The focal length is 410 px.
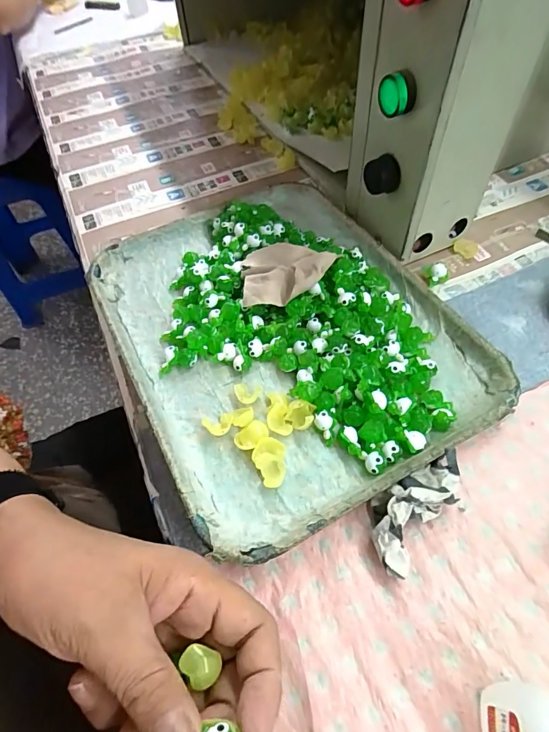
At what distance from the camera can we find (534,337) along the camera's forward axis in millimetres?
360

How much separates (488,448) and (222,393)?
207 millimetres

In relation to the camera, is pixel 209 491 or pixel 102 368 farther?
pixel 102 368

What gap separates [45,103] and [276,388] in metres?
0.735

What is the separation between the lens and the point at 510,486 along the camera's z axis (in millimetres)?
289

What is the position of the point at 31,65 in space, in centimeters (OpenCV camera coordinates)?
(-49.0, -60.7, 83.6)

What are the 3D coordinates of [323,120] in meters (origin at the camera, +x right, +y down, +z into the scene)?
(0.068, -0.339, 0.573)

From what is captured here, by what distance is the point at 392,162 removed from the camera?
360 mm

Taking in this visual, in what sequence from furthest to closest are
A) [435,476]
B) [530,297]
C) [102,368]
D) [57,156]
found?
[102,368], [57,156], [530,297], [435,476]

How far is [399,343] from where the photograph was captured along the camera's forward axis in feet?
1.115

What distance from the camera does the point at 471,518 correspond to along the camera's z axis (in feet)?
0.907

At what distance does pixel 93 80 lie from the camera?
2.586 feet

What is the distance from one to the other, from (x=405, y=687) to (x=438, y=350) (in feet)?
0.770

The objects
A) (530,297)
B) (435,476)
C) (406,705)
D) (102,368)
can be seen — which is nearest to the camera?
(406,705)

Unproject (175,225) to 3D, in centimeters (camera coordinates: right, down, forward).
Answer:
(-10.9, -15.4, 45.5)

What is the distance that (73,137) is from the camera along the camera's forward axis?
25.22 inches

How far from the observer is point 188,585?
19.2 cm

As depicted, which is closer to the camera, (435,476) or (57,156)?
(435,476)

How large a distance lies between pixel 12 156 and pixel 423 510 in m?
1.332

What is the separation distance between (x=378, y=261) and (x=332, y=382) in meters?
0.153

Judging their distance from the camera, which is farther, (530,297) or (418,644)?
(530,297)

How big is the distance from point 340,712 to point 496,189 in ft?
1.722

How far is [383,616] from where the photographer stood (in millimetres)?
249
